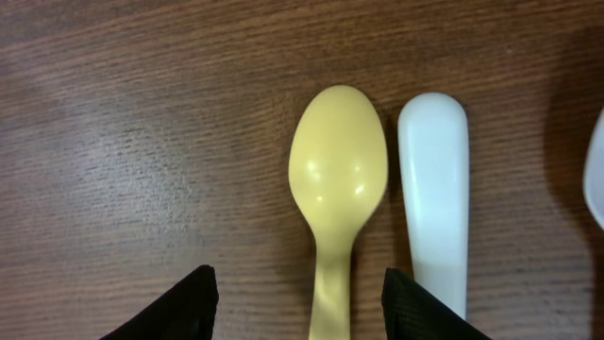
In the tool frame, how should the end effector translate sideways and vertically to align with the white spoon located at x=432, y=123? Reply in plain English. Aligning the claw with the white spoon located at x=432, y=123 in gripper coordinates takes 0.044 m to the right and 0.043 m up.
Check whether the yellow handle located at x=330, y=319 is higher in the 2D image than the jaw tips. No.
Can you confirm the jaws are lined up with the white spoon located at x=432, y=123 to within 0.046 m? no
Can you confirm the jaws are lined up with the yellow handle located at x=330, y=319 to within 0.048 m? yes
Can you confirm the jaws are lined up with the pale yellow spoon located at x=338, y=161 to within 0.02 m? no
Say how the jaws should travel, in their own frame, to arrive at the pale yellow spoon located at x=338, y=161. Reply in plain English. Go 0.013 m to the right, 0.031 m up and 0.023 m forward.
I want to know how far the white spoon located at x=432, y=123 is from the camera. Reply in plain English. It's about 0.100 m away.
